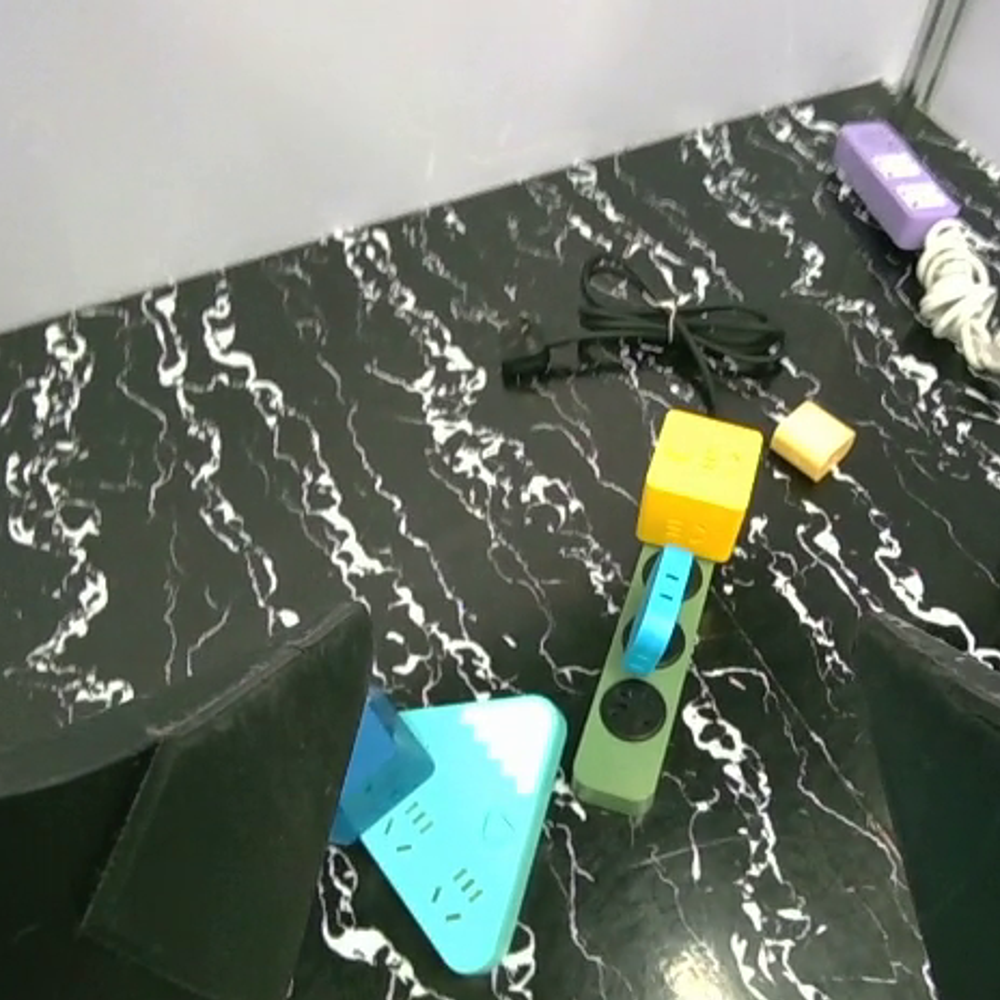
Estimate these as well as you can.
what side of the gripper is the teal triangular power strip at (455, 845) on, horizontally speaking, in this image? left
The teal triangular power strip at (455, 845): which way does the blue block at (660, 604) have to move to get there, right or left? left
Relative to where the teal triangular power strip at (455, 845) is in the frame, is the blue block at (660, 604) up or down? up
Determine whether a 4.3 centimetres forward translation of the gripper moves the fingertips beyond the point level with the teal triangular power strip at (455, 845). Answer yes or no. No
